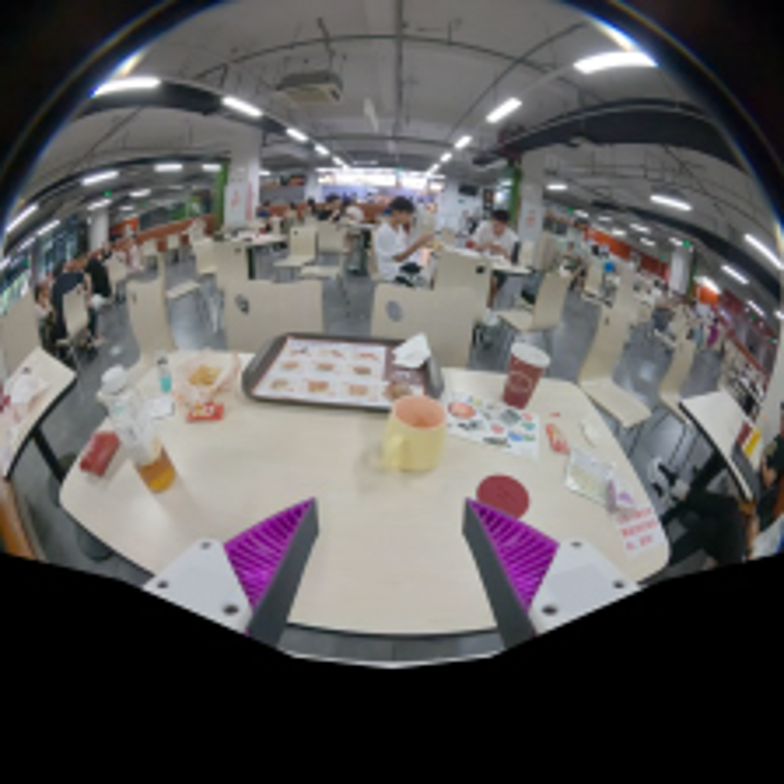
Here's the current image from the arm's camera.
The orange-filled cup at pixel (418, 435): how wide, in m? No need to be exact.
0.08 meters
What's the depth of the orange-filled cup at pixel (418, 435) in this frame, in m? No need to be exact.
0.43 meters
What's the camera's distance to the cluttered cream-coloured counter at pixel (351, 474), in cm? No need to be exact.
46 centimeters
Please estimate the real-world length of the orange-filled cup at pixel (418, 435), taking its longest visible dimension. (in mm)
117 millimeters
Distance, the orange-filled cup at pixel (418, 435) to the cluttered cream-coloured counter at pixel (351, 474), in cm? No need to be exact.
12 centimeters
